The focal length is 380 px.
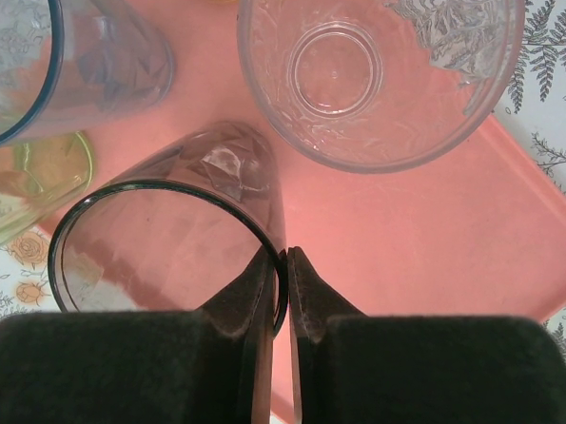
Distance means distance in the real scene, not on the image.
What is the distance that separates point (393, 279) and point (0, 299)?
31.1cm

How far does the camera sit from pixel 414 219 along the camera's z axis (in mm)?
266

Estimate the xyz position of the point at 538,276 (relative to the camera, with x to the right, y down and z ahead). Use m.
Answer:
(0.189, 0.047, 0.273)

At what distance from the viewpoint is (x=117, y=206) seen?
0.521 ft

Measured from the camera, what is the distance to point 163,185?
0.395 feet

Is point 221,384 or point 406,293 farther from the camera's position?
point 406,293

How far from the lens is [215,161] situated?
162 mm

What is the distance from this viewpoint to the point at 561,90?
0.241 m

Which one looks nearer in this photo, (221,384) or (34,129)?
(221,384)

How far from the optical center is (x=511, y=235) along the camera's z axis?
266 mm

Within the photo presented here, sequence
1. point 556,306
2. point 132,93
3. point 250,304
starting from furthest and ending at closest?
point 556,306 → point 132,93 → point 250,304

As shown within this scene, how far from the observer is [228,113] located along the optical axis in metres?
0.250

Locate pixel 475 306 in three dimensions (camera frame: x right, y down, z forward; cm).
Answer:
(14.6, 7.2, 28.2)

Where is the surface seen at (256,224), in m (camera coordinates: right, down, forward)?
(-0.009, 0.004, 0.126)

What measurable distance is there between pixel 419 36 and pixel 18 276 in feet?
1.123

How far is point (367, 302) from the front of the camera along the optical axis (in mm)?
285

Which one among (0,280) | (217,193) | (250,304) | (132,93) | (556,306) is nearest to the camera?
(250,304)

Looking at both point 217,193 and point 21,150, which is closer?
point 217,193

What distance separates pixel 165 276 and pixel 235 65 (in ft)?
0.470

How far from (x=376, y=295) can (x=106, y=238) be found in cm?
19.9

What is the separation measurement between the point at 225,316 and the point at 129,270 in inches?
4.17

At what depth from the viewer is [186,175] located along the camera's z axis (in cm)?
13.1

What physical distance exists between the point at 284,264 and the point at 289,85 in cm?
15.7
